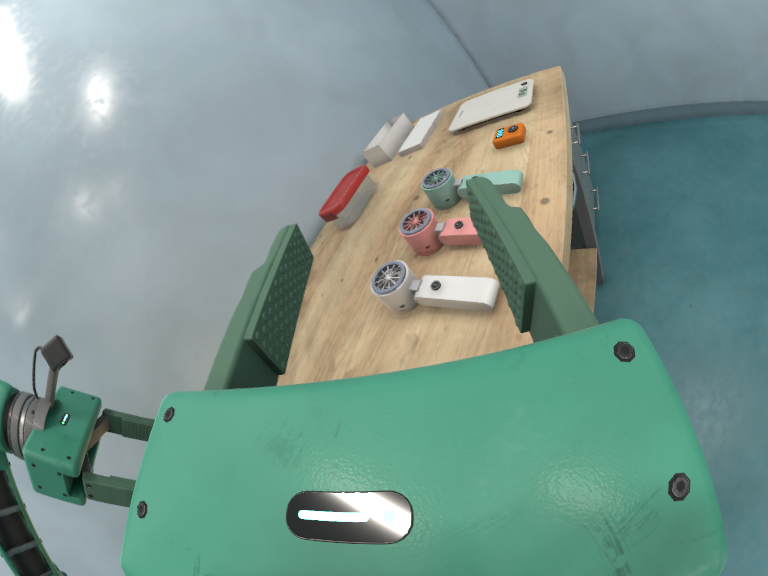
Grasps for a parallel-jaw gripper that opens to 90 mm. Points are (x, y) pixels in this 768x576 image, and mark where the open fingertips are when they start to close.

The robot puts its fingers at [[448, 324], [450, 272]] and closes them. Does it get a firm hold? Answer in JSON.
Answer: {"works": true}

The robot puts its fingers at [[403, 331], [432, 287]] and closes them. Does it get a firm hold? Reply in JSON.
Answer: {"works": false, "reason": "finger_hits_object"}

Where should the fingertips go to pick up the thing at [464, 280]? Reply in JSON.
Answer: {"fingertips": [[426, 318], [428, 268]]}

